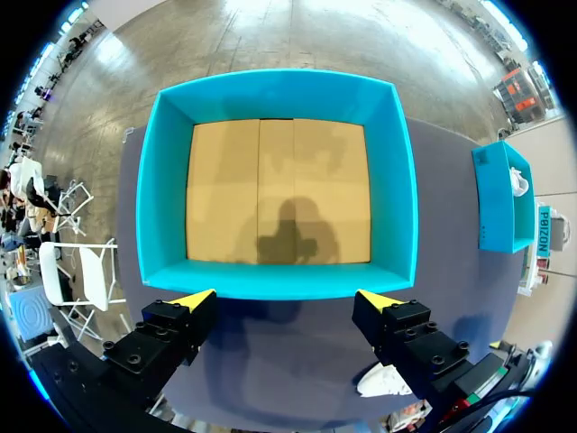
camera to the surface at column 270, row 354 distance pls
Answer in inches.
13.5

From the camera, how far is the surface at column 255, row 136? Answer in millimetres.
338

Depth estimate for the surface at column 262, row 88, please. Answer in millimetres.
250

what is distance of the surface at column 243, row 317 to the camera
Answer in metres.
0.342

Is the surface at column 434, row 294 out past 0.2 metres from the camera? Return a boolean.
true

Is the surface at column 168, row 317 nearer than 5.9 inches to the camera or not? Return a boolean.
true

